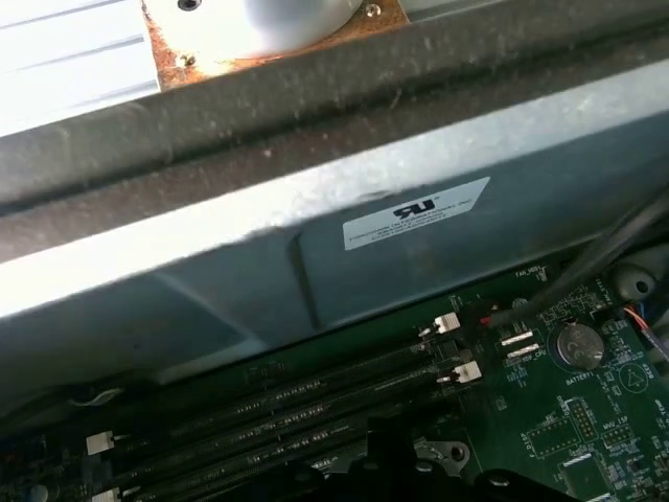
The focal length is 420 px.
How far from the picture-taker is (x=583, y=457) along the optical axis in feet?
0.549

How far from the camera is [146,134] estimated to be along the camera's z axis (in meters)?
0.041

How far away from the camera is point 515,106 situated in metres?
0.044

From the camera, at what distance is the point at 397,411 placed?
171mm

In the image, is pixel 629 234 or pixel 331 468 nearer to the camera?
pixel 629 234

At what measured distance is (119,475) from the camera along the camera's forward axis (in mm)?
156

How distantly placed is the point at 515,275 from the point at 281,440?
12.7 cm

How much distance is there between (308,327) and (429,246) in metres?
0.073

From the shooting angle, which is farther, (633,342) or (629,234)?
(633,342)

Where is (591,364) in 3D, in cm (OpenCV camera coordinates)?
(10.8, 4.5, 17.2)

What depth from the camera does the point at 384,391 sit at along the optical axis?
6.82 inches

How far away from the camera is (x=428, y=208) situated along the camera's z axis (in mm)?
85

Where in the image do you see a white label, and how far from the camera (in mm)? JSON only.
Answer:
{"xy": [413, 224], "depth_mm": 92}

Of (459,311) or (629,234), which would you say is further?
(459,311)

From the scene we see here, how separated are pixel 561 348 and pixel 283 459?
0.409 feet

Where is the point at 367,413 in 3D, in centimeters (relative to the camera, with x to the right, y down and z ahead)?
(1.4, 6.5, 17.1)

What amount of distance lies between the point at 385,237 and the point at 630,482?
159mm

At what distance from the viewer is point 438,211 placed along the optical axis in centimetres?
8.9

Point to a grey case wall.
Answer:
(210,283)

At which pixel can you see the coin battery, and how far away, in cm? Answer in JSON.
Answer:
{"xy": [574, 346], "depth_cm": 17.4}
